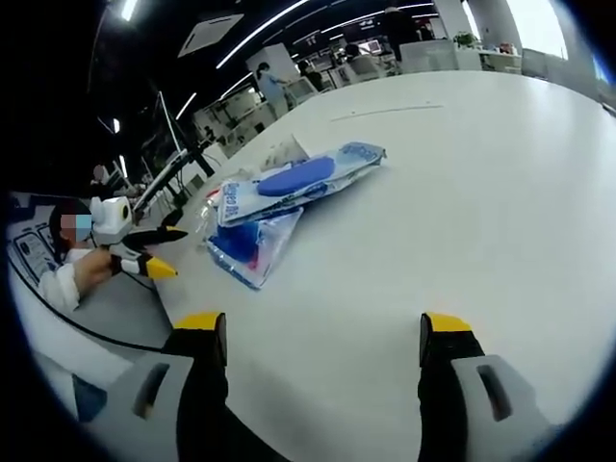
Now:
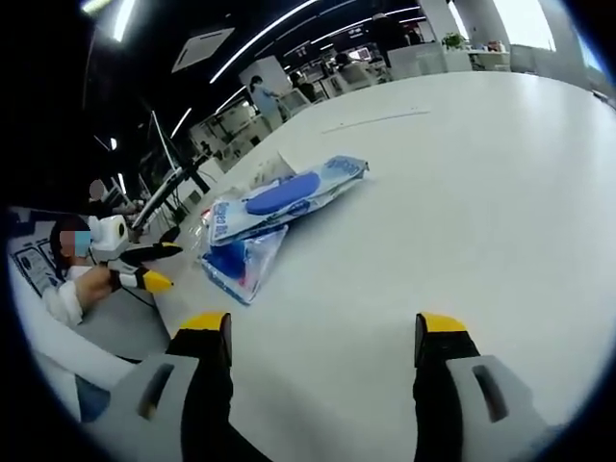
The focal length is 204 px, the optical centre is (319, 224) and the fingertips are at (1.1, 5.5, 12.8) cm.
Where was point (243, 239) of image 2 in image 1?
[257, 220]
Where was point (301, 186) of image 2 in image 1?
[316, 169]
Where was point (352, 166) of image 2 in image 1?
[369, 152]
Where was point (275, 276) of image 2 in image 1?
[288, 260]
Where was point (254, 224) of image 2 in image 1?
[268, 205]
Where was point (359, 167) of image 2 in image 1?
[377, 154]
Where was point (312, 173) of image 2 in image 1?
[326, 158]
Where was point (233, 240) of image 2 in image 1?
[245, 221]
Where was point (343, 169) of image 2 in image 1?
[359, 155]
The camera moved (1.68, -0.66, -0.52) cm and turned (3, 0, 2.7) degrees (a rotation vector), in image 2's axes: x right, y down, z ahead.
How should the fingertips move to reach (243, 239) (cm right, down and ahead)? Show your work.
Match in image 1: (257, 220)
Lens distortion: too large to triangulate
Depth ≈ 21.6 cm
Right of the camera ≈ -8.4 cm
Down from the camera ≈ 1.6 cm
From the fingertips = (right, down, depth) - fingertips = (-8.4, 1.6, 21.6) - (1.1, 5.5, 12.8) = (-9.5, -3.9, 8.8) cm
Between the fingers? no
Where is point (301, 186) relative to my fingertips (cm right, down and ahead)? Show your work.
Match in image 1: (316, 169)
Lens distortion: small
Corrected for the turn = (316, 169) rotated by (-3, 0, -2.7) degrees = (314, 181)
Disparity in x = 314 - 301 = 13 px
Pixels from centre = 314 - 319 = -5 px
Depth = (focal length · move right - pixels from centre · move ahead) / disparity = (204 · 1.68 - (-5) · (-0.52)) / 13 = (342.72 - 2.6) / 13 = 340.12 / 13 = 26.2 cm
Right of the camera = (x - centre x) · depth / focal length = (301 - 319) · 26.2 / 204 = -2.3 cm
Down from the camera = (y - centre y) · depth / focal length = (186 - 224) · 26.2 / 204 = -4.9 cm
From the fingertips = (right, down, depth) - fingertips = (-2.3, -4.9, 26.2) - (1.1, 5.5, 12.8) = (-3.4, -10.4, 13.4) cm
Between the fingers? no
